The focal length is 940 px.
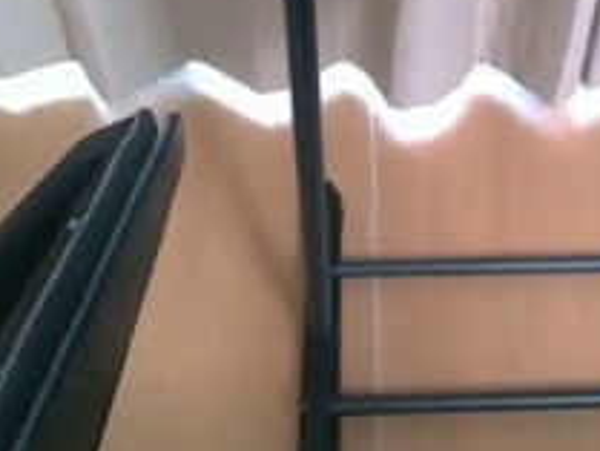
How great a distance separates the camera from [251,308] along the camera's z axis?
1.014 metres

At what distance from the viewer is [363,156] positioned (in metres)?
1.146

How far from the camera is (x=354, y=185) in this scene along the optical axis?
1117 millimetres

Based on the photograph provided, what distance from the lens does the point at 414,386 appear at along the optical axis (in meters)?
0.942

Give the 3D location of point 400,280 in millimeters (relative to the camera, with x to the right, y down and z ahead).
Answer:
(112, 57, 1025)

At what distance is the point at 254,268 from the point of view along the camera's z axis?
41.24 inches

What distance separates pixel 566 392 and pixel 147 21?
0.656 m

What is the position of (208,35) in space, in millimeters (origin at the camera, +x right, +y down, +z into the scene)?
(-109, -236, 1180)

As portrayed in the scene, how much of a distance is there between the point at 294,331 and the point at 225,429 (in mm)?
123

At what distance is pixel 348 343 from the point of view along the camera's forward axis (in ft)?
3.222

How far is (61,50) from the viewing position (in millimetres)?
1237

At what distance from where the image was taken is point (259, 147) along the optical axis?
1.169m

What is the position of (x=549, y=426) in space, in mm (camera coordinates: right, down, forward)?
(242, 194, 896)

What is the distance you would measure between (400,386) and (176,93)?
1.666 ft

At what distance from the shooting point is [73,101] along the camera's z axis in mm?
1261

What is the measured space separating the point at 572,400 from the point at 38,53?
788 mm
